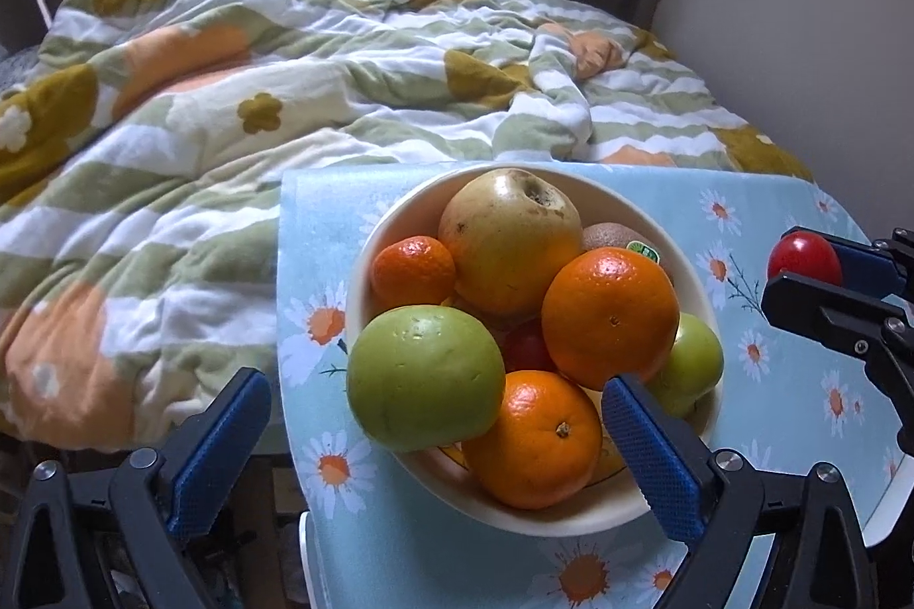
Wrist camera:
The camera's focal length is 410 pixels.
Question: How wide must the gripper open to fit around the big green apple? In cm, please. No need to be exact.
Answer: roughly 5 centimeters

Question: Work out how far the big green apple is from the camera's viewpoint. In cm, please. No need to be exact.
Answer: roughly 11 centimeters

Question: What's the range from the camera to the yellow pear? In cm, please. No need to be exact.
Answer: roughly 17 centimeters

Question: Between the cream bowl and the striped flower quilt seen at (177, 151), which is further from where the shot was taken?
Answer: the striped flower quilt

